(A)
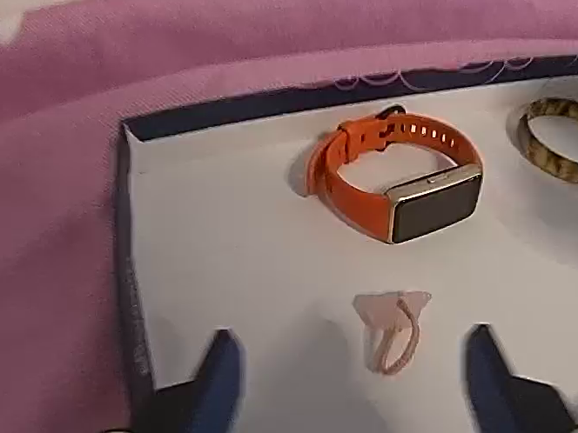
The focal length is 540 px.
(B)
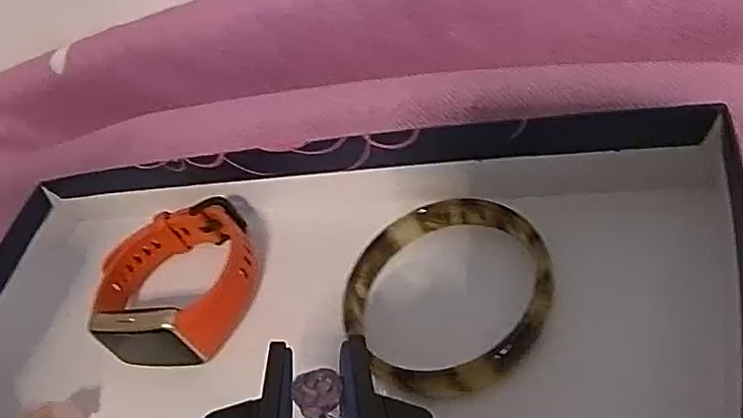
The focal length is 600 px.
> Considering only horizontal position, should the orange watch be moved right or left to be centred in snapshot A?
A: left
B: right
A
